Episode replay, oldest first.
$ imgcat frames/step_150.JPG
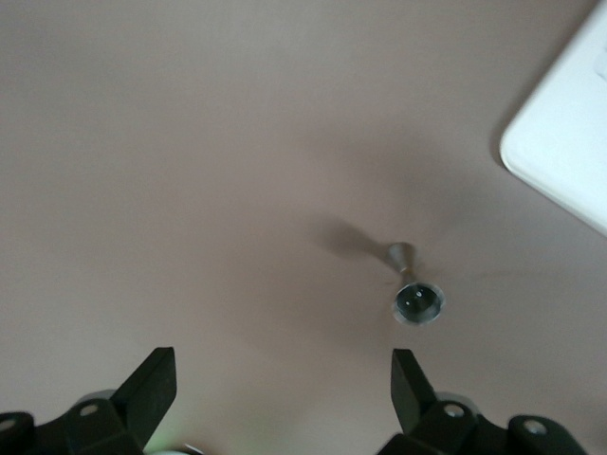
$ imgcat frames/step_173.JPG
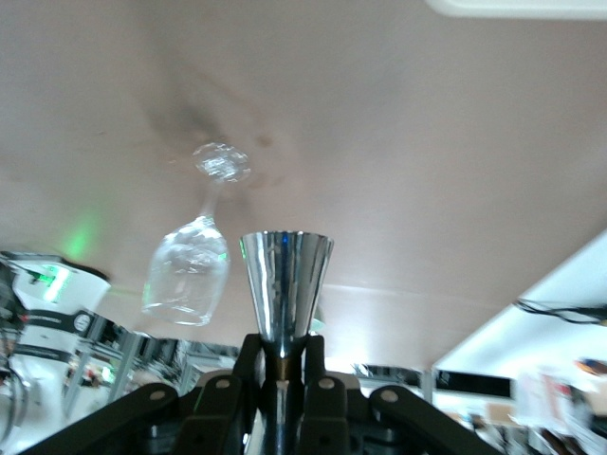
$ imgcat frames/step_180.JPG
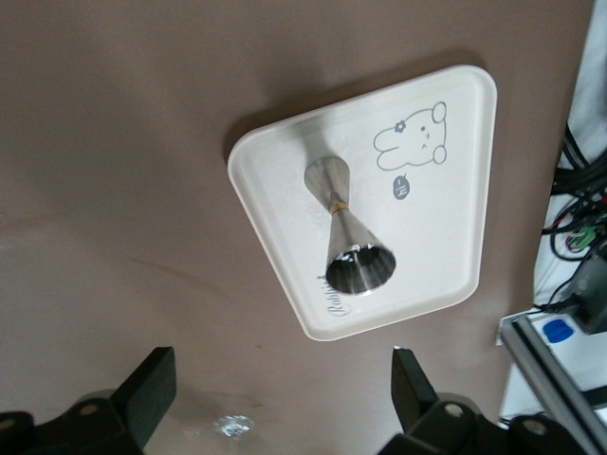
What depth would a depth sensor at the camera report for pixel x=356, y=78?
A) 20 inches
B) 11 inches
B
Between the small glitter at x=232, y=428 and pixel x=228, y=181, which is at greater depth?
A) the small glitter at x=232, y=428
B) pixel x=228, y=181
A
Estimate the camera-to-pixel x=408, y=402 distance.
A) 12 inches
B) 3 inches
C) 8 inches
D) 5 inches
D
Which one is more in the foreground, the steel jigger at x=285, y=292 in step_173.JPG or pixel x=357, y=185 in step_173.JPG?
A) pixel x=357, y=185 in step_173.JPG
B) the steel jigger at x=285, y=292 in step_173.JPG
B
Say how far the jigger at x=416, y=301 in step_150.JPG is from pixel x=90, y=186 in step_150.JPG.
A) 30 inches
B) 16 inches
B
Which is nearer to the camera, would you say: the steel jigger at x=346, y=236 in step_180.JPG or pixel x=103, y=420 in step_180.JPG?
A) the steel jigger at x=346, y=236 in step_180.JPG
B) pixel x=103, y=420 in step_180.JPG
B
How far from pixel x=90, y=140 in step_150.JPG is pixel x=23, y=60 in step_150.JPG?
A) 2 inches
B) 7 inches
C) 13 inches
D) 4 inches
D
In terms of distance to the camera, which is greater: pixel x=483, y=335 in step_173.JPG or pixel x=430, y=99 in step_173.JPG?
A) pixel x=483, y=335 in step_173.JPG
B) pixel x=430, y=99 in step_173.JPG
A
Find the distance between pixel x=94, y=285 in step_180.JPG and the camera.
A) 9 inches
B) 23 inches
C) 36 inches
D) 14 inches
D
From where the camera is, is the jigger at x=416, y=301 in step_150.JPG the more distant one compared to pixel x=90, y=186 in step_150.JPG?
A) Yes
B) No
B
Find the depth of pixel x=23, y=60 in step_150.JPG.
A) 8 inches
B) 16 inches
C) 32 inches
B
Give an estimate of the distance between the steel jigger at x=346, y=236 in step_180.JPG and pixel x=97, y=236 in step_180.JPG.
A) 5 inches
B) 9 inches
B
